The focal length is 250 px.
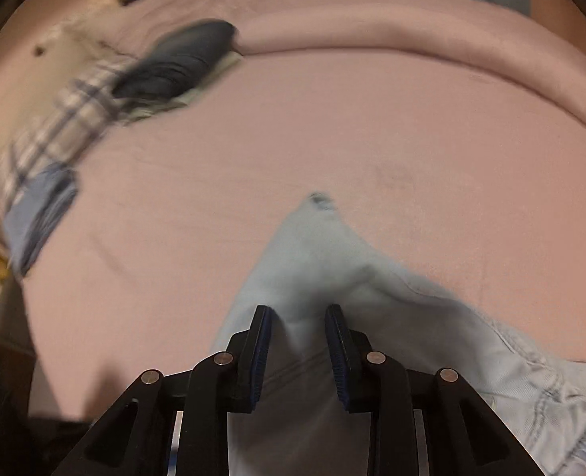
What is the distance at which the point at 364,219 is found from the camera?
145 millimetres

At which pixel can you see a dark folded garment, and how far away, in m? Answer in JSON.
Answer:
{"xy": [178, 63], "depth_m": 0.279}

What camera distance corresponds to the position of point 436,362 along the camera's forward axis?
9.1cm

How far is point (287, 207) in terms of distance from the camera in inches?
6.50

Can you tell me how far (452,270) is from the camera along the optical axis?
114 millimetres

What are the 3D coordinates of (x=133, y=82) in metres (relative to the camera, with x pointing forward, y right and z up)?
(0.294, -0.274, 0.270)

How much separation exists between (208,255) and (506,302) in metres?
0.19

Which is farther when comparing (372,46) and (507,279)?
(372,46)

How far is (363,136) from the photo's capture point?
0.617 feet

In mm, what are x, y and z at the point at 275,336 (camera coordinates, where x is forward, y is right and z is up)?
(118, -9, -50)

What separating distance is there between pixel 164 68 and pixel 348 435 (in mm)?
468

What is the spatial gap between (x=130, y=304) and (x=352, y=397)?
17.1 cm

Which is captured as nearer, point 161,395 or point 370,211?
point 161,395

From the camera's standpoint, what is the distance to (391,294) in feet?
0.37

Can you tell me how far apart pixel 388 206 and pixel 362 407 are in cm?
11.8

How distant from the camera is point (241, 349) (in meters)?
0.08

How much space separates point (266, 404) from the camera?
101mm

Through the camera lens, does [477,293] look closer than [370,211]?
Yes
